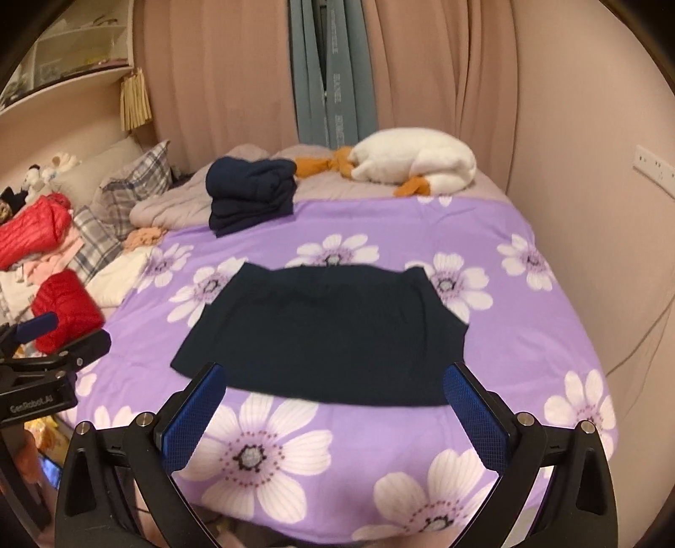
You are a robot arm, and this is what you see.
Operator: Depth estimate for pixel (277,297), please.
Robot: 49.6 cm
Operator: Checking: how far is pixel (544,394) from my camera right now?
Robot: 29.6 cm
Operator: What's the z-distance of pixel (365,145) from the camera?
Robot: 79.1 cm
Operator: Can you tell how far pixel (342,202) is from the camera?
Robot: 74.6 cm
